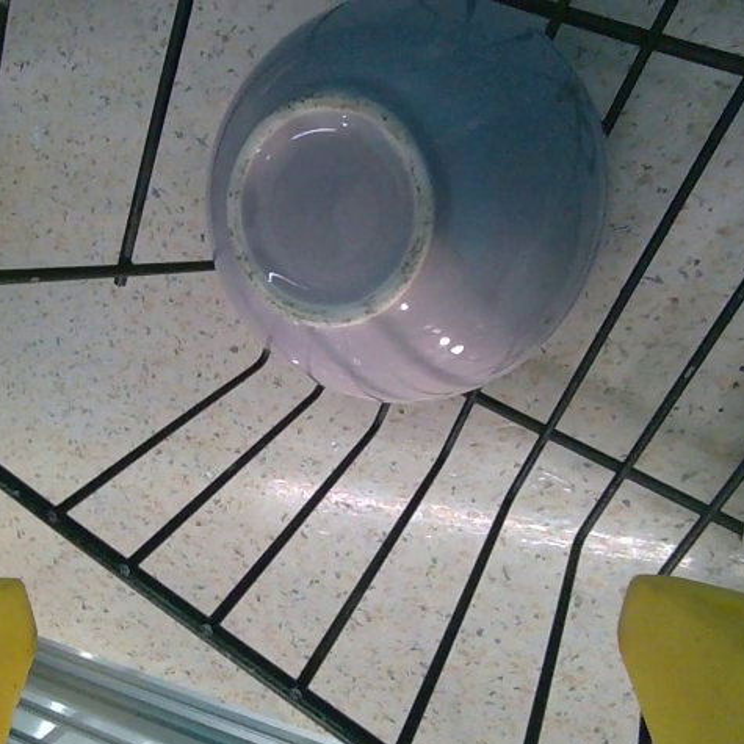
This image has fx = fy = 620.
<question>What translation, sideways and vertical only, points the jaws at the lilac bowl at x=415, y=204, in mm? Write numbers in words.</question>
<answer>nineteen millimetres right, forty-nine millimetres up</answer>
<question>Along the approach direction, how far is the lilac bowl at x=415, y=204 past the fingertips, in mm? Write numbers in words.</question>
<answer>sixty-one millimetres</answer>
